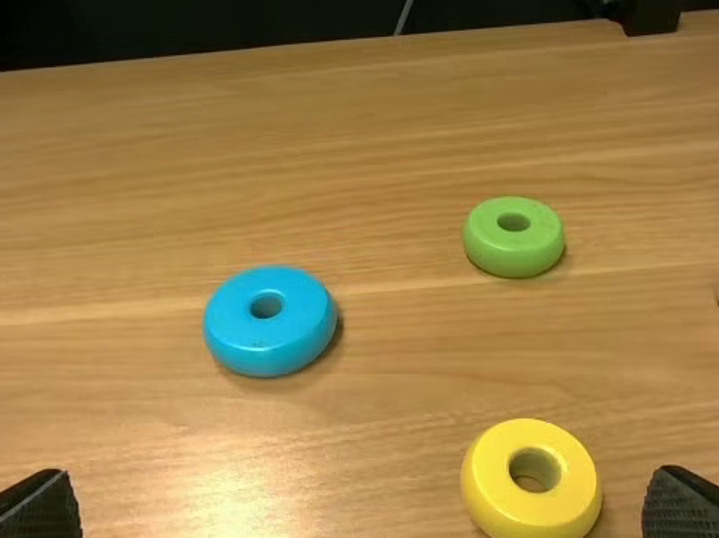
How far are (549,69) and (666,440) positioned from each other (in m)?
0.355

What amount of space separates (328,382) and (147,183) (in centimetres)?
22.1

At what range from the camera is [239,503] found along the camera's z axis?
22.4cm

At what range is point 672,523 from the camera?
0.074 m

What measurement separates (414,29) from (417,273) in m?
0.394

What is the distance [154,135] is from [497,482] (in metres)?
0.371

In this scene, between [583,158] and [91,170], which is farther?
[91,170]

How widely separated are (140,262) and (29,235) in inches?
3.43

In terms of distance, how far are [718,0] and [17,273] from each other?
676mm

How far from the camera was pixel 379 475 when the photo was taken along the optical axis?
23.0cm

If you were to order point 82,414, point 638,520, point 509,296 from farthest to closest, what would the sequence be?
point 509,296, point 82,414, point 638,520

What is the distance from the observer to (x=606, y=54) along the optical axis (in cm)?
51.7

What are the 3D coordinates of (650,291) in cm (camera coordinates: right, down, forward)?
(14.4, 1.2, 29.7)

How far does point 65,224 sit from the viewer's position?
378 mm

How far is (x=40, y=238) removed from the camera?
14.48 inches

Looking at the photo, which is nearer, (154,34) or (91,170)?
(91,170)

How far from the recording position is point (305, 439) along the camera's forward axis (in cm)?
24.5

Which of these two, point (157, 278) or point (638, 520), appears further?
point (157, 278)

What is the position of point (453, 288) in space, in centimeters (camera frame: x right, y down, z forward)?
(4.8, 1.0, 30.8)

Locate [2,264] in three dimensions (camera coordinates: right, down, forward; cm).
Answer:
(-21.1, -0.3, 35.0)

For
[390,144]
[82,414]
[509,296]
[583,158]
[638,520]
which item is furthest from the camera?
[390,144]

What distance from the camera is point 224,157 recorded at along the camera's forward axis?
0.427m

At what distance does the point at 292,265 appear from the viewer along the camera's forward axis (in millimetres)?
331
